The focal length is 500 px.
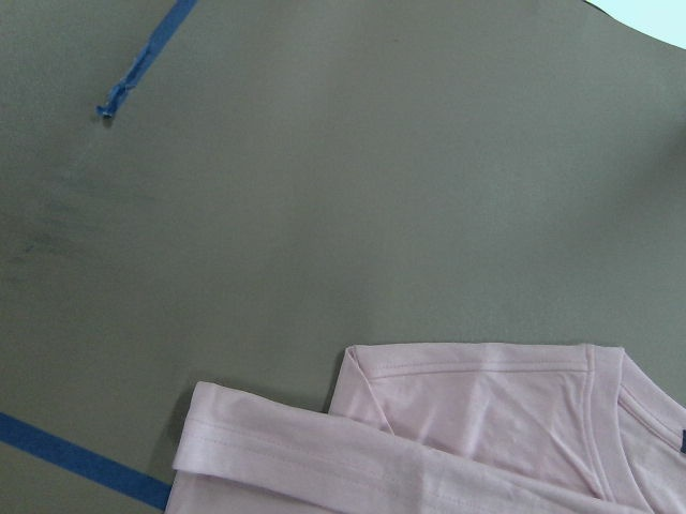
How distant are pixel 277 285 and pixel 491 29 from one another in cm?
23.5

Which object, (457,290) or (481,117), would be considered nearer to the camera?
(457,290)

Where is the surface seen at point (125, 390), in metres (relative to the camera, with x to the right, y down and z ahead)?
(-0.097, 0.058, 0.222)

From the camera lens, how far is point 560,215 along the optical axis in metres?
0.30

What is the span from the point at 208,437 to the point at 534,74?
11.82 inches

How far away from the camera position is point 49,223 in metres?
0.24

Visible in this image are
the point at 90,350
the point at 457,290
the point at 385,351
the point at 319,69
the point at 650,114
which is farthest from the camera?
the point at 650,114

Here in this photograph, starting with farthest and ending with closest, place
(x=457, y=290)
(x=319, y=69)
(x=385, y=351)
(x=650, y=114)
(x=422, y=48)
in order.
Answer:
(x=650, y=114) → (x=422, y=48) → (x=319, y=69) → (x=457, y=290) → (x=385, y=351)

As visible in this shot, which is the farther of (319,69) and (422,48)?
(422,48)

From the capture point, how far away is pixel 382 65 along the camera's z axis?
311 millimetres

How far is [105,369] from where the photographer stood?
0.22 m

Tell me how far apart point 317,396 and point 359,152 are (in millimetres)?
138

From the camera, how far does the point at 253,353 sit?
0.783ft

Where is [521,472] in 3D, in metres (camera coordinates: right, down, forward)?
(0.088, 0.105, 0.246)

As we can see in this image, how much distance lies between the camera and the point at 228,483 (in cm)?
21.9

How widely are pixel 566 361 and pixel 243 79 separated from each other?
0.24 metres

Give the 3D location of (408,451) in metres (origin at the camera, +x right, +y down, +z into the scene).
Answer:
(0.031, 0.091, 0.237)

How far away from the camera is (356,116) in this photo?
0.966 feet

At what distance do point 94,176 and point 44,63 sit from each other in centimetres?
7.2

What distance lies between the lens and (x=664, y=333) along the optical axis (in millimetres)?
290

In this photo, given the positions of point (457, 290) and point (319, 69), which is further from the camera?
point (319, 69)

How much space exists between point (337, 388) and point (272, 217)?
0.307 feet

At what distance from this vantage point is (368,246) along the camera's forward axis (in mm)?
269
